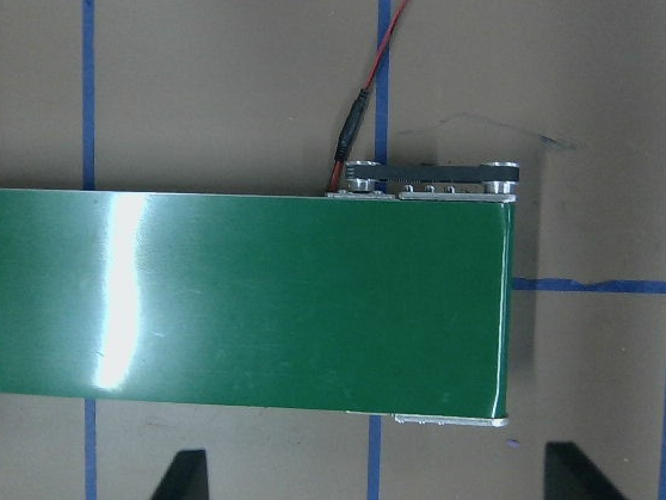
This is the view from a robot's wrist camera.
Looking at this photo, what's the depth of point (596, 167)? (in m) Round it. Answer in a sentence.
Point (596, 167) lies at roughly 0.44 m from the camera.

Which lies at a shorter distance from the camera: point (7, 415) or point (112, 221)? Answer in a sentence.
Of point (112, 221) and point (7, 415), the one nearer the lens is point (112, 221).

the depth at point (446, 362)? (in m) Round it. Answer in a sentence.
Relative to the camera, point (446, 362) sits at a depth of 0.39 m.

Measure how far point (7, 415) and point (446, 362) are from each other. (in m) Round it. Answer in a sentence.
The vector from point (7, 415) to point (446, 362) has a length of 0.38 m.

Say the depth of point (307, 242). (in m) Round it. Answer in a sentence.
The distance from the camera to point (307, 242) is 0.39 m.

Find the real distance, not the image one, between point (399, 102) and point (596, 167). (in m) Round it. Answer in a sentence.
Going straight from point (399, 102) to point (596, 167) covers 0.16 m.

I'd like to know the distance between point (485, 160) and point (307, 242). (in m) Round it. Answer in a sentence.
The Euclidean distance from point (485, 160) to point (307, 242) measures 0.16 m.

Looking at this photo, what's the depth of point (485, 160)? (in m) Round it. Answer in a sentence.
Judging by eye, point (485, 160) is 0.44 m from the camera.

